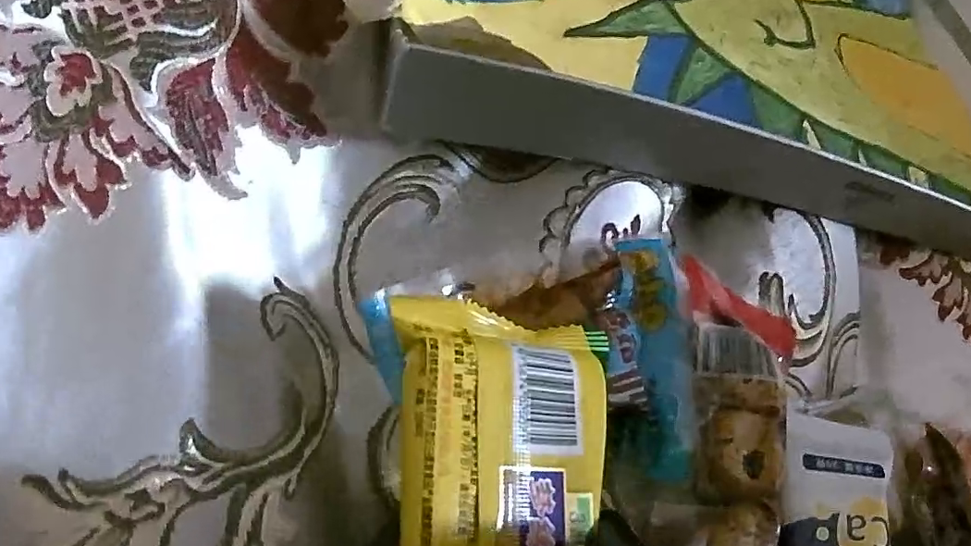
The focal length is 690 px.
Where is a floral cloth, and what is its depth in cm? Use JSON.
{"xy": [83, 197], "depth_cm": 14.0}
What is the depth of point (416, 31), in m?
0.167
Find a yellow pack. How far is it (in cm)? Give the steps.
Location: (499, 406)
Edge pixels: (401, 507), (598, 502)
Apparent span = √((598 - 401)² + (507 - 502)²) = 197 px
True span ≈ 4.3 cm
Depth = focal length × true span / apparent span = 690 × 4.3 / 197 = 15.1 cm
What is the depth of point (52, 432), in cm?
12.1
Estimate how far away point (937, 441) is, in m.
0.218
